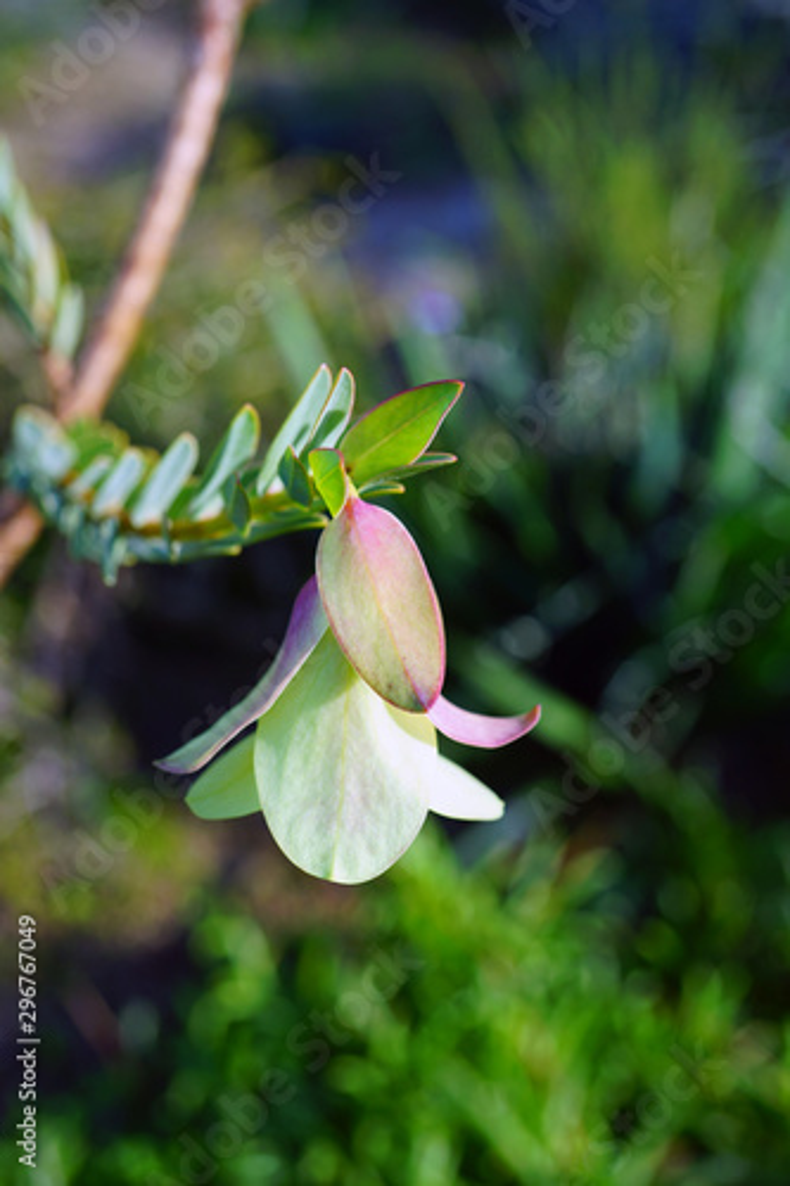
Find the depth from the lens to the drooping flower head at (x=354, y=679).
17 centimeters
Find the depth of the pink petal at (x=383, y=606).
15 centimeters
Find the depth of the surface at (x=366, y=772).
16 centimeters
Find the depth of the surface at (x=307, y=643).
16 centimeters
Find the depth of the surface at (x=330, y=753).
16 centimeters
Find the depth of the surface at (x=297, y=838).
16 centimeters
